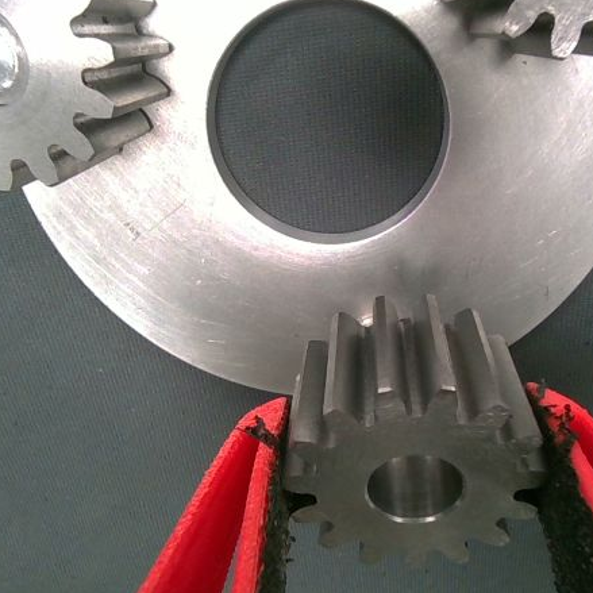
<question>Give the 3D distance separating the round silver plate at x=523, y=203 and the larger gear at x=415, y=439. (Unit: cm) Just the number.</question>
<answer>6.2</answer>
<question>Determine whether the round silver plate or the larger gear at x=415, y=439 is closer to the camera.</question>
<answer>larger gear</answer>
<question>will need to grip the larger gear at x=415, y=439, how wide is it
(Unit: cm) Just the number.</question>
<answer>3.7</answer>
